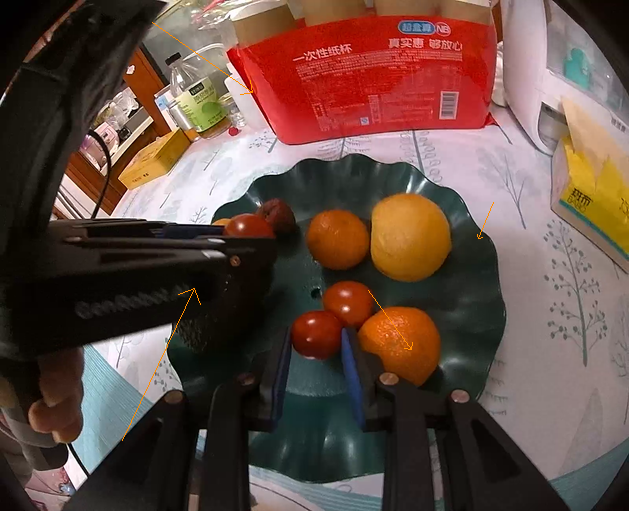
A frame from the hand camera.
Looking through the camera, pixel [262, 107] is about 23.1 centimetres away.
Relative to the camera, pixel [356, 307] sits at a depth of 12.9 centimetres.
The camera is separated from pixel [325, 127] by 24.0 centimetres.
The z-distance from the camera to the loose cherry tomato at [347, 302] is 13.1 centimetres.
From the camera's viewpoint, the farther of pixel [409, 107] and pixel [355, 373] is pixel [409, 107].
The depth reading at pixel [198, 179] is 30.9 centimetres.
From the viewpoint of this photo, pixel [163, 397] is 6.1 centimetres away.
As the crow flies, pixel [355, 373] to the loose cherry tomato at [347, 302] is 5.0 centimetres.
